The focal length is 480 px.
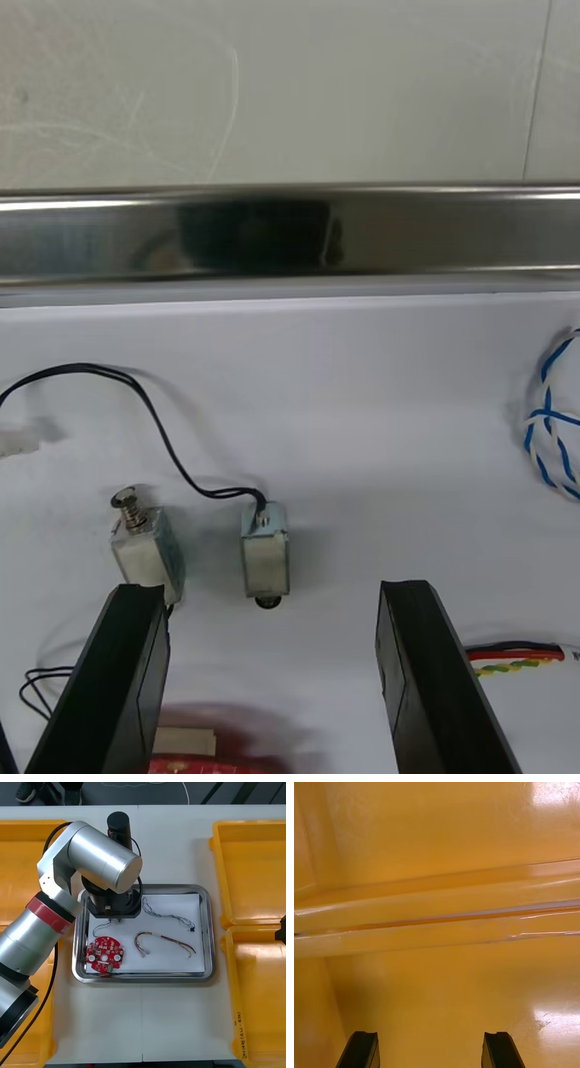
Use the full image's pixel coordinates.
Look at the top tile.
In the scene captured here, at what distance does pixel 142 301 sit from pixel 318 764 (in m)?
0.166

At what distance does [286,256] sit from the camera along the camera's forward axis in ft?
0.206

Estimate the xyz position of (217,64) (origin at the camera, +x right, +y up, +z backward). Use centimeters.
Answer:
(-1.1, 5.4, -8.1)

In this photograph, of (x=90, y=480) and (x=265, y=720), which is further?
(x=265, y=720)

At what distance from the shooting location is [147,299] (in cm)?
9.3

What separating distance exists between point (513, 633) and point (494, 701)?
3.1 centimetres

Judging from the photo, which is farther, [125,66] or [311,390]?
[311,390]

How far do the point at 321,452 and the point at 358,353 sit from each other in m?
0.025

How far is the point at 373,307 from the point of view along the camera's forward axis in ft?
0.318

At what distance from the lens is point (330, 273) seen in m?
0.064

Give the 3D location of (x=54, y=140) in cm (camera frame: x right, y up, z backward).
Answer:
(-4.0, 4.2, -8.4)

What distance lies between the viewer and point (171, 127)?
0.278ft

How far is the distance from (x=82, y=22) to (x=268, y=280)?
0.057 m

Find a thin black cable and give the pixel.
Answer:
(156, 423)

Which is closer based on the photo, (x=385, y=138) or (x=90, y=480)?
(x=385, y=138)

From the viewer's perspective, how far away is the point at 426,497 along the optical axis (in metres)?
0.117

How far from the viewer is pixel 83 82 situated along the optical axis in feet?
0.267

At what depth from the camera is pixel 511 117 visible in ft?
0.287
